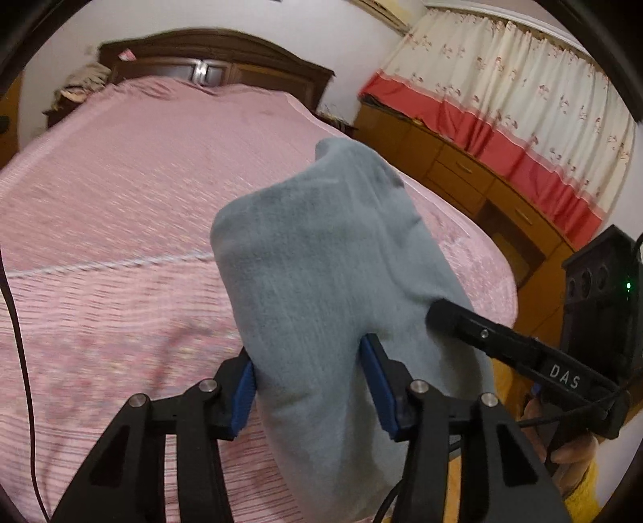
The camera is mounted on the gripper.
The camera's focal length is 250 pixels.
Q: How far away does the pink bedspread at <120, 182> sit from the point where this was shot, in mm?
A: Along the camera's viewing axis, the pink bedspread at <120, 182> is 292 mm out.
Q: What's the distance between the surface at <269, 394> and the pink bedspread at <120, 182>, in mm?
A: As the crow flies, the surface at <269, 394> to the pink bedspread at <120, 182> is 405 mm.
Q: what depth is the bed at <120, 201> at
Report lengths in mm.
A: The camera is separated from the bed at <120, 201> by 261 mm.
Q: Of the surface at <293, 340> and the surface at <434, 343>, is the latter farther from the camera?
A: Yep
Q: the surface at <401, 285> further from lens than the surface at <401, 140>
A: Nope
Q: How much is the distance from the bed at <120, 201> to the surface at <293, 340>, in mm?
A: As the crow flies, the bed at <120, 201> to the surface at <293, 340> is 331 mm.
